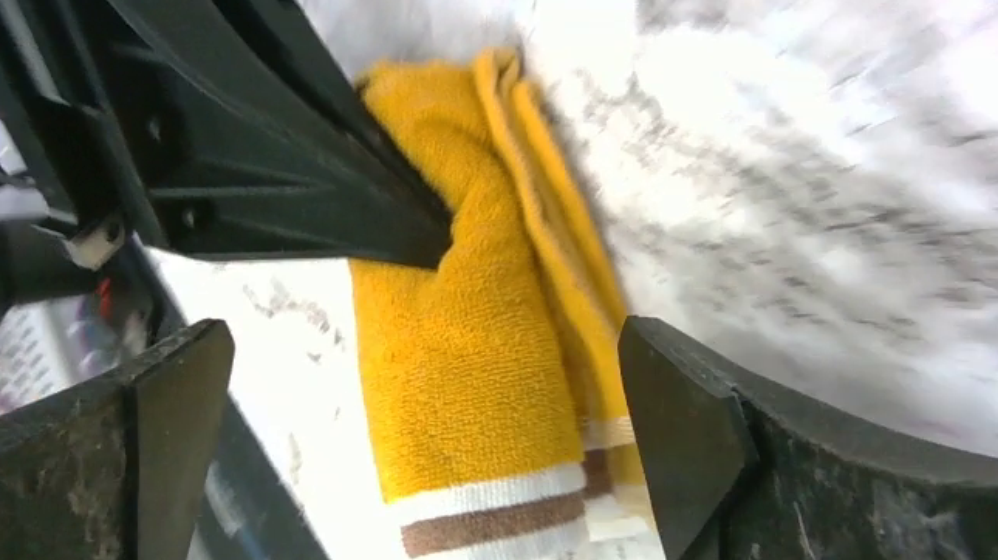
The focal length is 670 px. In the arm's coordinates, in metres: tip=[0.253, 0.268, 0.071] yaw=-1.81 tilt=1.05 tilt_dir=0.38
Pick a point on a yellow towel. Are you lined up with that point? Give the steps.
Yellow towel: pixel (488, 333)
Going straight down, the gripper lands at: (504, 314)
Offset right in the picture ≈ -0.003 m
Offset up in the picture ≈ -0.005 m
Picture right, in the arm's axes = (cos(yaw), sin(yaw)) = (cos(-1.81), sin(-1.81)) = (-0.237, -0.972)
Picture up, in the arm's axes = (-sin(yaw), cos(yaw)) = (0.972, -0.237)
Move = offset right * picture right + offset up * picture up = -0.003 * (-0.237, -0.972) + (-0.005) * (0.972, -0.237) = (-0.004, 0.004) m
Goal = tip + move = (0.253, 0.268) + (-0.004, 0.004) = (0.249, 0.272) m
Distance to move = sqrt((-0.004)^2 + 0.004^2) = 0.006 m
Lined up (within 0.02 m)? 0.006 < 0.02, so yes
